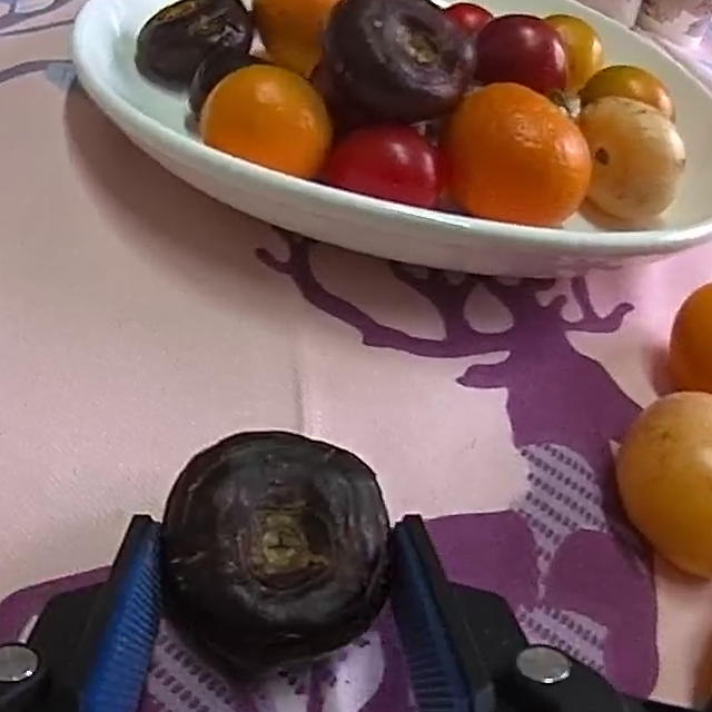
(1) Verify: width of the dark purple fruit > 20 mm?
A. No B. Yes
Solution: B. Yes
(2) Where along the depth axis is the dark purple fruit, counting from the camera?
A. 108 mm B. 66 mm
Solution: A. 108 mm
